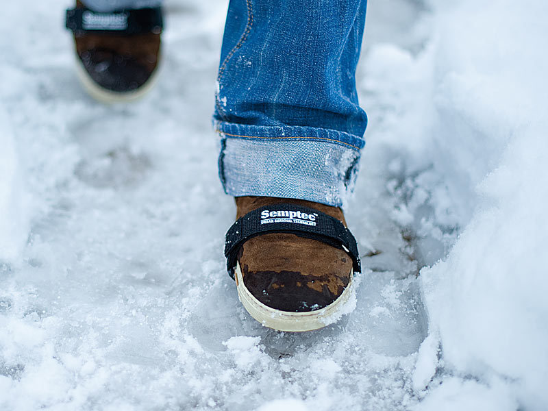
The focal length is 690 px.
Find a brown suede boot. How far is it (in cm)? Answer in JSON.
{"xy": [292, 273], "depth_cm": 61.1}
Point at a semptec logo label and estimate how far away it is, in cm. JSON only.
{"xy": [288, 217], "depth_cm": 63.9}
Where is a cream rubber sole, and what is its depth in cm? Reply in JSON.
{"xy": [292, 317], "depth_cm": 59.3}
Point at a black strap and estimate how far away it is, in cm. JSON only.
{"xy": [289, 225], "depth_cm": 63.3}
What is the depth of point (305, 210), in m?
0.65
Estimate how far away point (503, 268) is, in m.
0.56
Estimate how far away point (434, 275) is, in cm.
64.5
